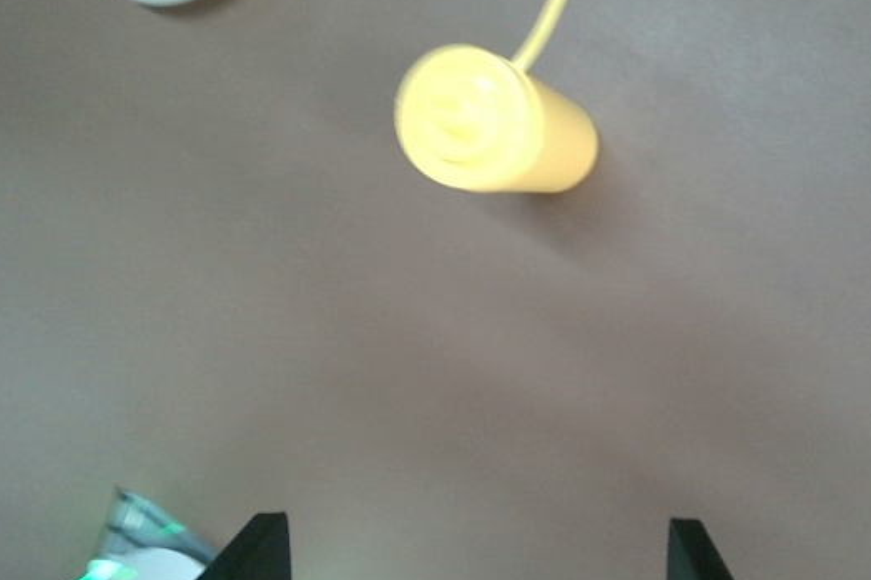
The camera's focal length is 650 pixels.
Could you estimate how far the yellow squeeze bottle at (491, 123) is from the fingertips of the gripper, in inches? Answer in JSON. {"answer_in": 6.8}
